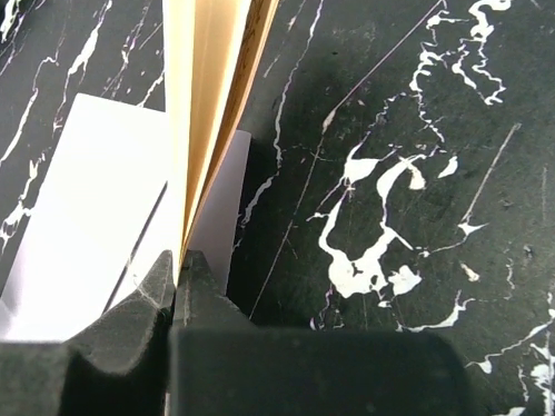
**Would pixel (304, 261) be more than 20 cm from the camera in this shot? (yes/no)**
no

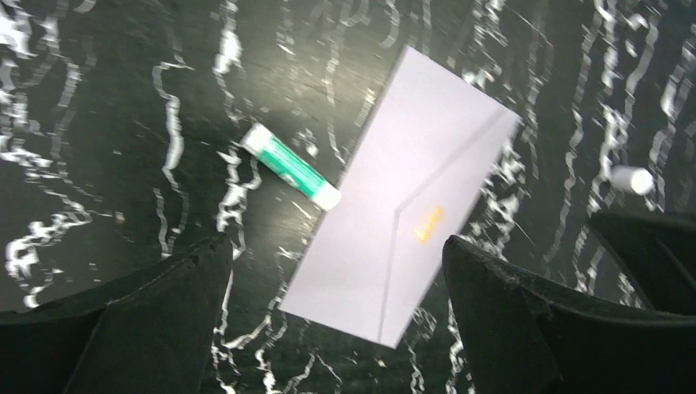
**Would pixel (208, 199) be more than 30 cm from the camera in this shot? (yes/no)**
no

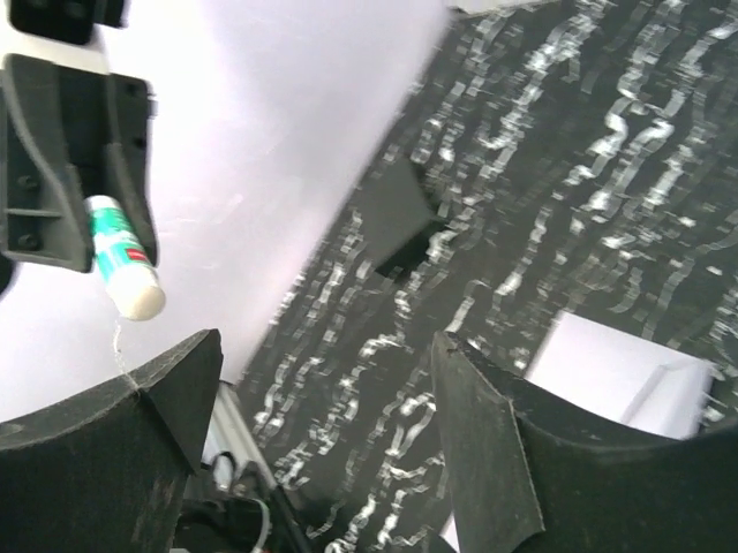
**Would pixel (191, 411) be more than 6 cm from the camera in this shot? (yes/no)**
yes

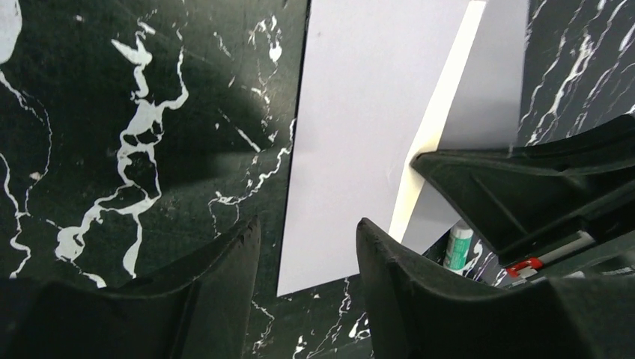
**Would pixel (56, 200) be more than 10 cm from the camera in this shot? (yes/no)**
yes

